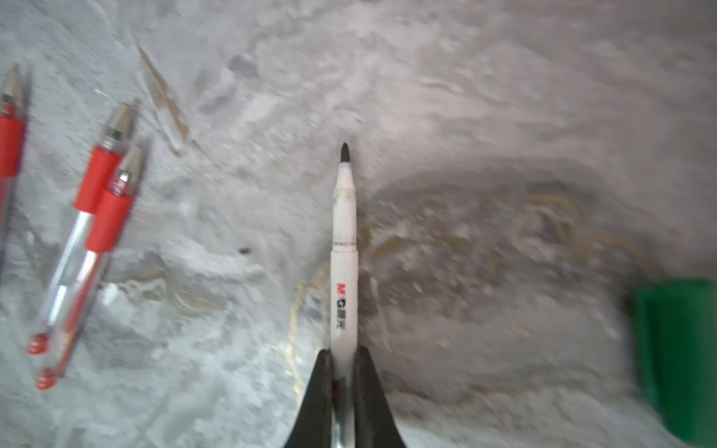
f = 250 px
From the wrist cam's point of view, where is the white-barrelled marker pen at pixel (344, 233) relative to the gripper's aim, horizontally and vertically in mm? Reply in plain English. Pointing the fingers straight at the white-barrelled marker pen at pixel (344, 233) calls for a shift of 1 millimetre left and 46 millimetres up.
What's the distance from my viewpoint to the white-barrelled marker pen at pixel (344, 233) in mm? Reply in plain English. The range from the camera to the white-barrelled marker pen at pixel (344, 233) is 86 millimetres.
